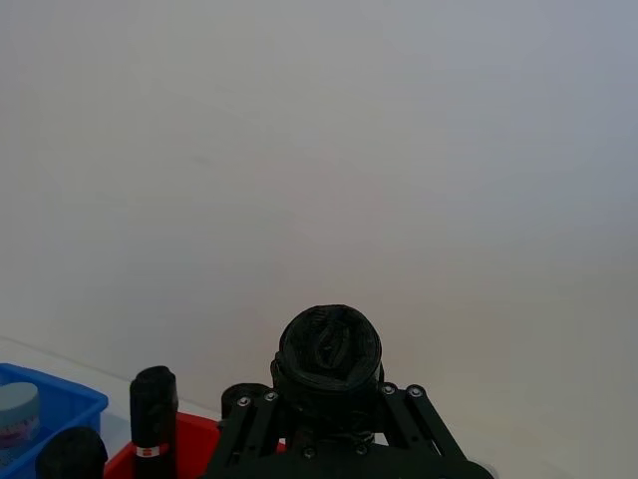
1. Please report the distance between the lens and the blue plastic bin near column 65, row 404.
Roughly 46.4cm.
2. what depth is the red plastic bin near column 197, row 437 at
The camera is 43.3cm from the red plastic bin near column 197, row 437.
